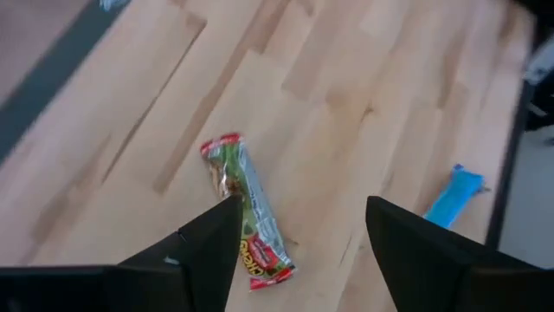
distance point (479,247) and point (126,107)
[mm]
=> 242 mm
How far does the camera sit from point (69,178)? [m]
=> Depth: 0.207 m.
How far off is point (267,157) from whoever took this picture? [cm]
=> 25.2 cm.
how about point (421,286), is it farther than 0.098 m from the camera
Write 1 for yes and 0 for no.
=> 0
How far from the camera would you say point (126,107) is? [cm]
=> Approximately 22.6 cm.
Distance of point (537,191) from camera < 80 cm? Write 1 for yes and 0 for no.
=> 1
